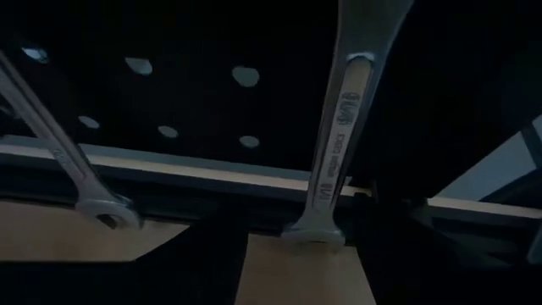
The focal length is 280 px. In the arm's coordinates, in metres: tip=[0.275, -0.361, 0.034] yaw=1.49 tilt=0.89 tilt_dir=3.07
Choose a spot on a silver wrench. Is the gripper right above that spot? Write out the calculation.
Silver wrench: at (102, 206)
Where the gripper would land: (299, 200)
Offset right in the image ≈ -0.084 m
Offset up in the image ≈ 0.001 m
Image right, in the arm's axes = (cos(yaw), sin(yaw)) = (cos(1.49), sin(1.49)) = (0.081, 0.997)
Image up, in the arm's axes = (-sin(yaw), cos(yaw)) = (-0.997, 0.081)
Move = offset right × image right + offset up × image up = -0.084 × (0.081, 0.997) + 0.001 × (-0.997, 0.081) = (-0.008, -0.084) m
New position = tip + move = (0.275, -0.361) + (-0.008, -0.084) = (0.267, -0.445) m
Distance to move = √((-0.008)² + (-0.084)²) = 0.084 m
Lined up (within 0.02 m)? 0.084 ≥ 0.02, so no
